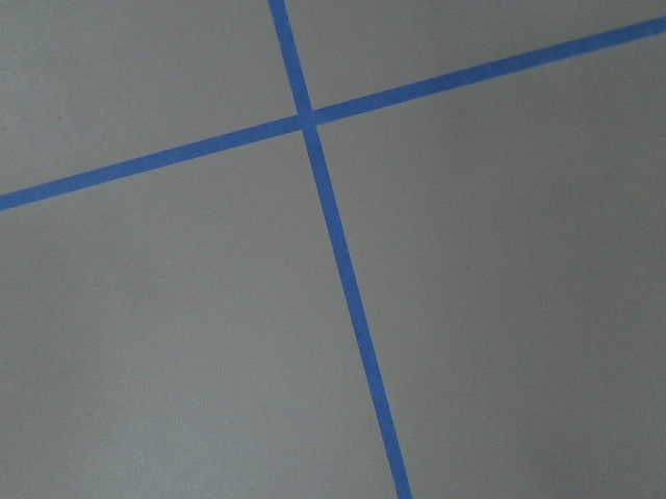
### Need depth of the spot at column 292, row 394 from the camera. Measure in cm.
32.9 centimeters.

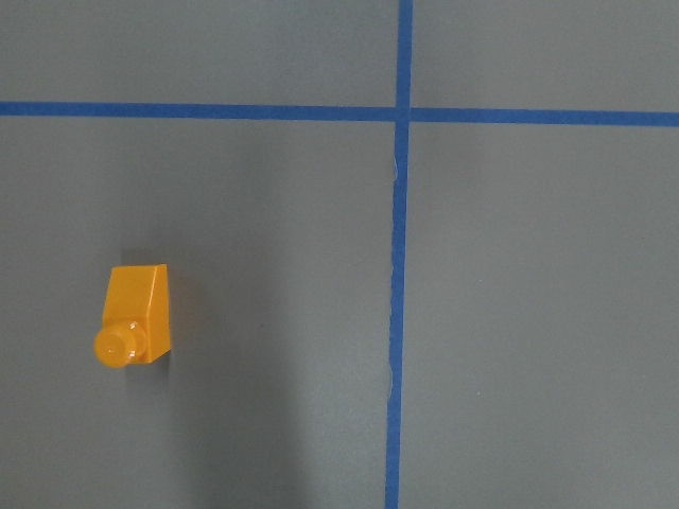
### Need depth of the spot at column 198, row 366 from the camera. Measure in cm.
35.5 centimeters.

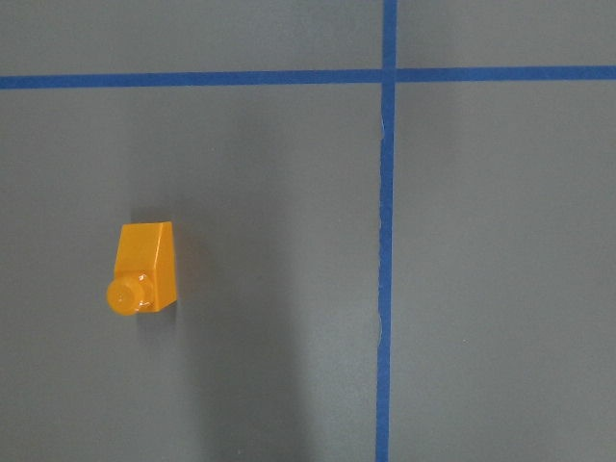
### Need depth of the spot at column 356, row 140 from the camera. Measure in cm.
33.4 centimeters.

